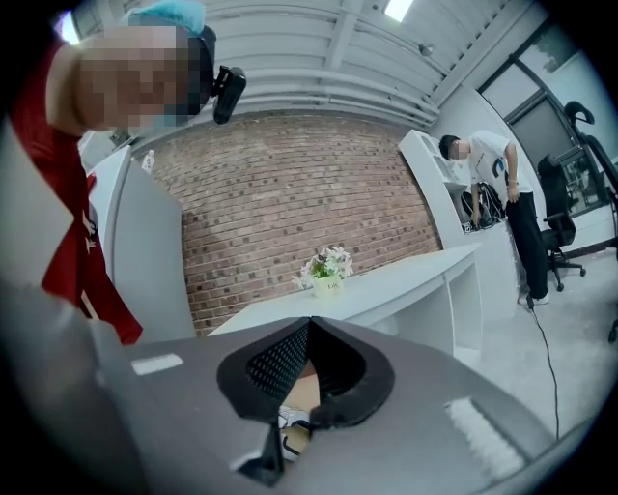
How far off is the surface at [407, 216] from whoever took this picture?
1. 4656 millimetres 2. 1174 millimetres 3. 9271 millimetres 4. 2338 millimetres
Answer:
2.
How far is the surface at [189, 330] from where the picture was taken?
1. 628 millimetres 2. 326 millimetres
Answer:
1.
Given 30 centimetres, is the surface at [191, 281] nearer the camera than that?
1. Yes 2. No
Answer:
2.
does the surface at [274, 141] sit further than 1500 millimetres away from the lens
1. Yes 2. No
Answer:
2.
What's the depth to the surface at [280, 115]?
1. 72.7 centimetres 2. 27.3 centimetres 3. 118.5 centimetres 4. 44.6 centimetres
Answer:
3.
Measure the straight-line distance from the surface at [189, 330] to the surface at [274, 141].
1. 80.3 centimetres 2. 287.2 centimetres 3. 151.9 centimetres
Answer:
3.
